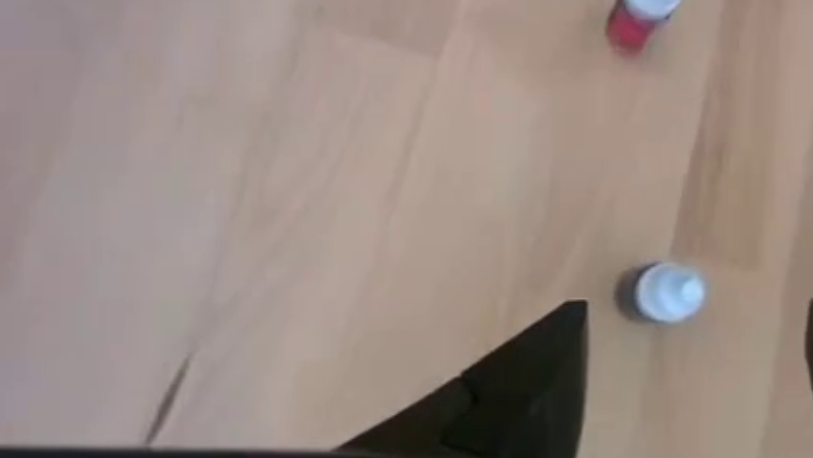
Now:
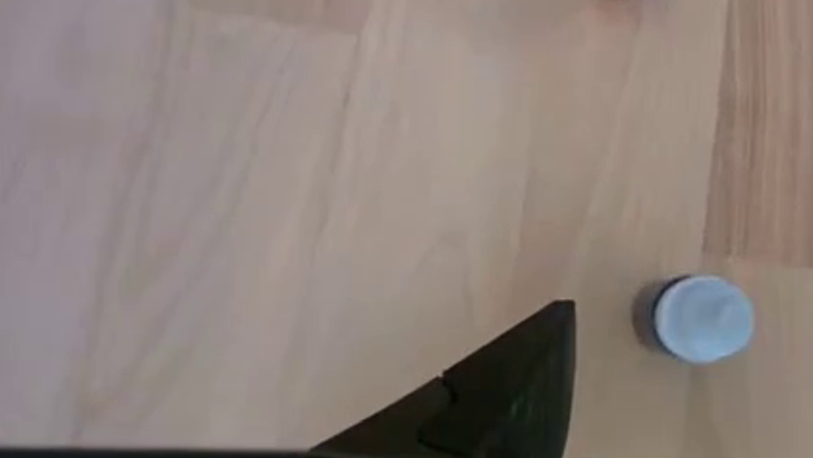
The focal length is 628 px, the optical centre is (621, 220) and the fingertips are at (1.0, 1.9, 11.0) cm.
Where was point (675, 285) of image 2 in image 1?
[650, 268]
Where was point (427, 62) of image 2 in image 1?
[483, 88]
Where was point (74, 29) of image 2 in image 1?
[226, 31]
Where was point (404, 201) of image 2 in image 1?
[457, 192]
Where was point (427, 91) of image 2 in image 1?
[481, 109]
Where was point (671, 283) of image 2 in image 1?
[647, 266]
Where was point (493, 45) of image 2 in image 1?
[532, 80]
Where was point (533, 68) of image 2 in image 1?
[560, 101]
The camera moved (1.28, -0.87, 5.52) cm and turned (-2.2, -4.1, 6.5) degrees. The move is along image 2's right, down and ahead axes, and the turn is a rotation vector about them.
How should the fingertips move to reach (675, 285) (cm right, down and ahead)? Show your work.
Match in image 1: (650, 268)
Lens distortion: small
Without the rotation = (650, 268) rotated by (2.2, 4.1, -6.5) degrees = (699, 238)
Disparity in y = 238 - 285 = -47 px
Pixels from centre = 238 - 220 = 18 px
Depth = (focal length · move down - pixels from centre · move ahead) / disparity = (628 · (-0.87) - 18 · 5.52) / (-47) = (-546.36 - 99.36) / (-47) = -645.72 / (-47) = 13.7 cm
Right of the camera = (x - centre x) · depth / focal length = (675 - 621) · 13.7 / 628 = 1.2 cm
Down from the camera = (y - centre y) · depth / focal length = (285 - 220) · 13.7 / 628 = 1.4 cm
From the fingertips = (right, down, depth) - fingertips = (1.2, 1.4, 13.7) - (1.0, 1.9, 11.0) = (0.2, -0.5, 2.7) cm
Between the fingers? no
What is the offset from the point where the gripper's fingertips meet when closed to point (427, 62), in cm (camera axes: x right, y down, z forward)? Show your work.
Match in image 1: (483, 88)
Lens distortion: small
Without the rotation = (483, 88) rotated by (2.2, 4.1, -6.5) degrees = (513, 79)
Disparity in x = 513 - 427 = 86 px
Pixels from centre = 513 - 621 = -108 px
Depth = (focal length · move right - pixels from centre · move ahead) / disparity = (628 · 1.28 - (-108) · 5.52) / 86 = (803.84 - (-596.16)) / 86 = 1400 / 86 = 16.3 cm
Right of the camera = (x - centre x) · depth / focal length = (427 - 621) · 16.3 / 628 = -5.0 cm
Down from the camera = (y - centre y) · depth / focal length = (62 - 220) · 16.3 / 628 = -4.1 cm
From the fingertips = (right, down, depth) - fingertips = (-5.0, -4.1, 16.3) - (1.0, 1.9, 11.0) = (-6.0, -6.0, 5.3) cm
Between the fingers? no
